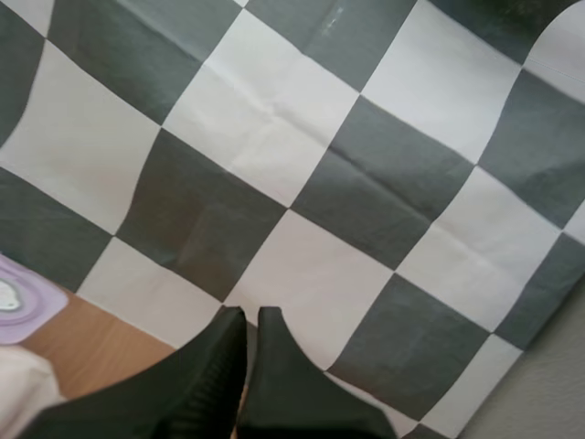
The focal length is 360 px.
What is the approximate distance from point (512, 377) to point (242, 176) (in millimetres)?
459

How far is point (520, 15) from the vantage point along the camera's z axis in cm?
42.9

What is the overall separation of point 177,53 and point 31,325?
0.900 feet

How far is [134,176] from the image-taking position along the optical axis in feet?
1.295

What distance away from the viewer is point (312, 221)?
0.401m

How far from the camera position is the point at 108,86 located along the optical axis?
1.202 feet

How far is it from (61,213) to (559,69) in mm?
628

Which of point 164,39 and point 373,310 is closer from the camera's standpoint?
point 164,39

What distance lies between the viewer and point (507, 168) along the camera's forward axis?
422 mm

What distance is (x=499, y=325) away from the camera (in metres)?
0.458

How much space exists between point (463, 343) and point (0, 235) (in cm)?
58.5

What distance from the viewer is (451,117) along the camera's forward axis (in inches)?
16.11

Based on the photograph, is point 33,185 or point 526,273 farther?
point 526,273

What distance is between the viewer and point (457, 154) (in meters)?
0.410

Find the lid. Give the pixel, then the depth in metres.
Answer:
(16, 306), 0.258 metres

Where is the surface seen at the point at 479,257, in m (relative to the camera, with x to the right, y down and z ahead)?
(0.230, 0.043, 0.439)

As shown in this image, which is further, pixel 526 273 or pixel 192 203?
pixel 526 273

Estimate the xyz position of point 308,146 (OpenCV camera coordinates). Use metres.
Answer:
(0.015, -0.083, 0.384)
